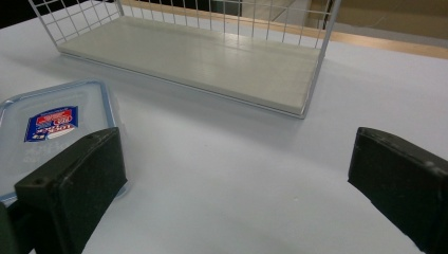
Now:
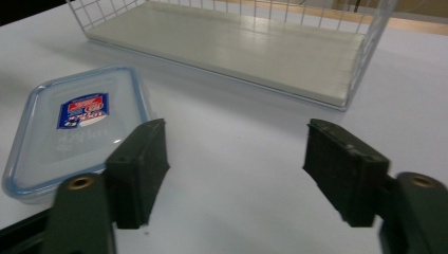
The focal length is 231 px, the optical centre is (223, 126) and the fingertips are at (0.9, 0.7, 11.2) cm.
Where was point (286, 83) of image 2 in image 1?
[251, 94]
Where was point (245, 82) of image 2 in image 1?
[214, 93]
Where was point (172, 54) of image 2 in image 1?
[145, 68]
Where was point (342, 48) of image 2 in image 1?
[302, 61]
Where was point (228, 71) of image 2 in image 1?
[197, 83]
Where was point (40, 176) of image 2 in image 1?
[5, 187]
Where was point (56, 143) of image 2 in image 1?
[23, 155]
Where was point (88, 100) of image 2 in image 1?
[57, 113]
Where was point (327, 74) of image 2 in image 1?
[287, 85]
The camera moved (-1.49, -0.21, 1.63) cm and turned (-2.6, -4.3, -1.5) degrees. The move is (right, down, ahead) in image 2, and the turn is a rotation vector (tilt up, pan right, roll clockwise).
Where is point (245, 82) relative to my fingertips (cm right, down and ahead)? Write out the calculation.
Match in image 1: (214, 93)
Lens distortion: small
Without the rotation = (214, 93) rotated by (2.6, 4.3, 1.5) degrees = (232, 82)
Parallax in x = 232 − 245 = -13 px
Pixels from centre = 232 − 223 = 9 px
Depth = (focal length × move right − pixels from centre × move ahead) ÷ parallax = (231 × (-1.49) − 9 × 1.63) ÷ (-13) = (-344.19 − 14.67) ÷ (-13) = -358.86 ÷ (-13) = 27.6 cm
Right of the camera = (x − centre x) × depth ÷ focal length = (245 − 223) × 27.6 ÷ 231 = 2.6 cm
Down from the camera = (y − centre y) × depth ÷ focal length = (82 − 126) × 27.6 ÷ 231 = -5.3 cm
From the fingertips = (right, down, depth) − fingertips = (2.6, -5.3, 27.6) − (0.9, 0.7, 11.2) = (1.7, -6.0, 16.4) cm
If I closed now, would that point be between the fingertips? no
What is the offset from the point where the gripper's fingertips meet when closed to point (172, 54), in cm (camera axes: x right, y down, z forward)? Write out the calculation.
Match in image 1: (145, 68)
Lens distortion: small
Without the rotation = (145, 68) rotated by (2.6, 4.3, 1.5) degrees = (165, 56)
Parallax in x = 165 − 172 = -7 px, too small to triangulate
Depth ≈ 30.8 cm
Right of the camera = (x − centre x) × depth ÷ focal length = (172 − 223) × 30.8 ÷ 231 = -6.8 cm
Down from the camera = (y − centre y) × depth ÷ focal length = (54 − 126) × 30.8 ÷ 231 = -9.6 cm
From the fingertips = (right, down, depth) − fingertips = (-6.8, -9.6, 30.8) − (0.9, 0.7, 11.2) = (-7.7, -10.3, 19.6) cm
If I closed now, would that point be between the fingertips? no
